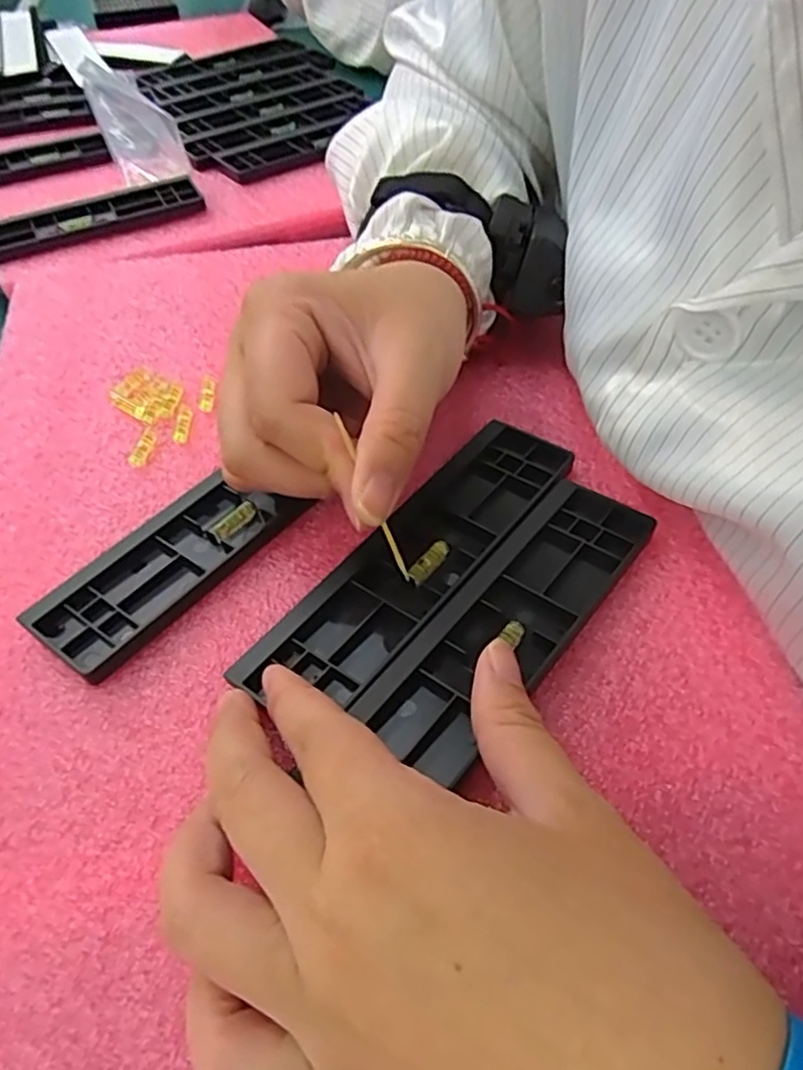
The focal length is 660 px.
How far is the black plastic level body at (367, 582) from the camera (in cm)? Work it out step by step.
Edge pixels: (256, 697), (533, 435)
Actual span: about 14.3 cm
Apparent span = sqrt((533 - 256)^2 + (697 - 435)^2) = 381 px
Distance = focal length * actual span / apparent span = 660 * 14.3 / 381 = 24.8 cm
